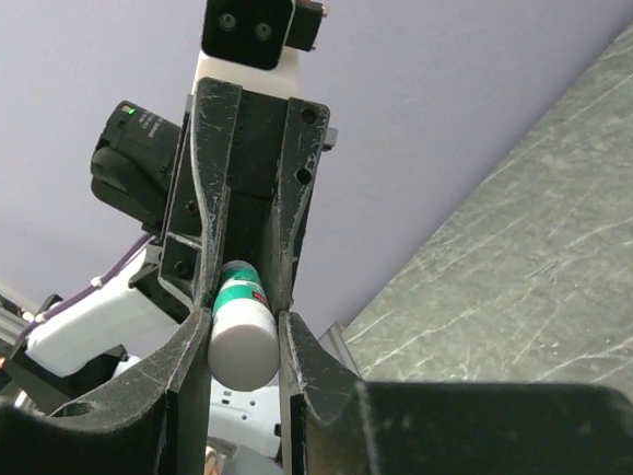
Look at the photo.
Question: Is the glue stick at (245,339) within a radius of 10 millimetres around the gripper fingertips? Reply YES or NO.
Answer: NO.

